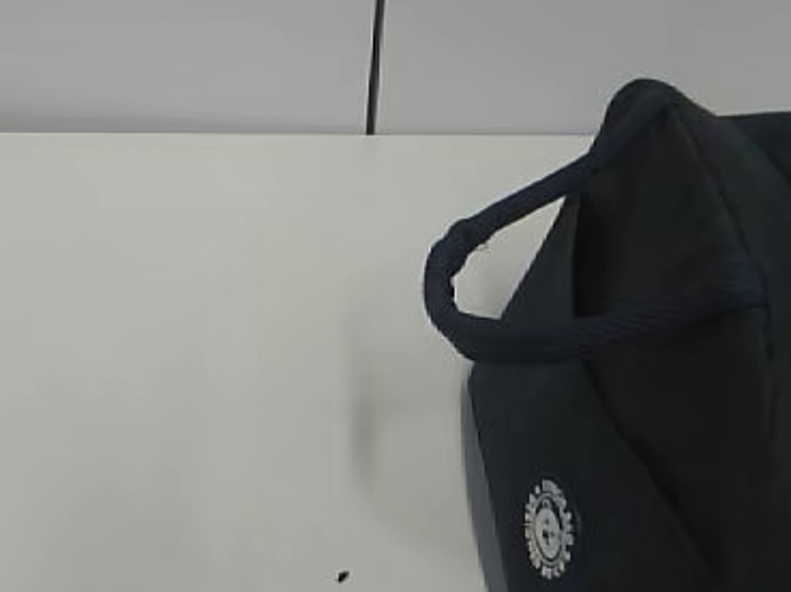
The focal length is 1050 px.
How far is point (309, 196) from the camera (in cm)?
58.3
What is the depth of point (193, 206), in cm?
57.6
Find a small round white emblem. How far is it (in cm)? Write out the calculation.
Location: (545, 528)
Edges: (549, 481), (549, 580)
Span in the image = 580 − 481 = 99 px
Real span ≈ 3.5 cm
Distance from the camera = focal length × real span ÷ span in the image = 1050 × 3.5 ÷ 99 = 37.1 cm
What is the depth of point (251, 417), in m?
0.47
